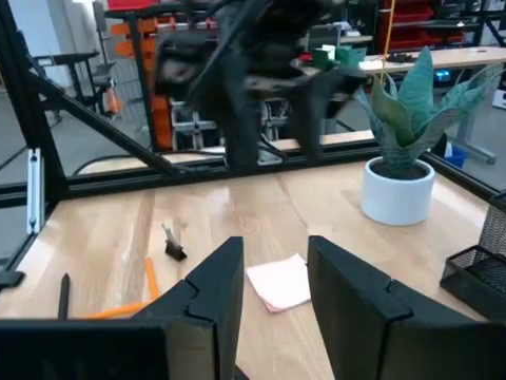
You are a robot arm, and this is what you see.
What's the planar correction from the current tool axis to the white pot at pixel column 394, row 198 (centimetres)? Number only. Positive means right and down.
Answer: [+20.7, +12.3]
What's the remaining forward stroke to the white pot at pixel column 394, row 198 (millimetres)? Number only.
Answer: 352
